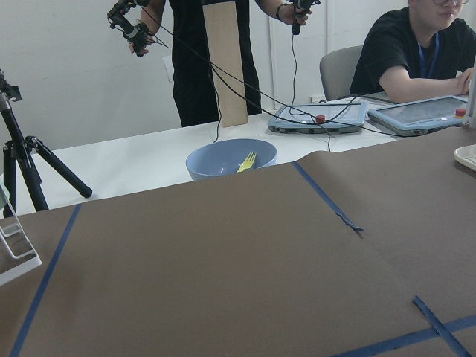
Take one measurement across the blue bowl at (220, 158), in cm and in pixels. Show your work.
Real size ≈ 19.4 cm
Edge pixels: (186, 166), (274, 146)
Size in the image = √((274 − 186)² + (166 − 146)²) = 90 px
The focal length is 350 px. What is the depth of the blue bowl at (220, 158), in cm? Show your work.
Distance from the camera = focal length × real size ÷ size in the image = 350 × 19.4 ÷ 90 = 75.4 cm
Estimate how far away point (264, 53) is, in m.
2.378
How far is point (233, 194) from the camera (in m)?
0.570
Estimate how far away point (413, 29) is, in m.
1.270
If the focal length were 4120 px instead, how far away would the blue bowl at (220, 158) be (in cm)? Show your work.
Distance from the camera = focal length × real size ÷ size in the image = 4120 × 19.4 ÷ 90 = 888.1 cm
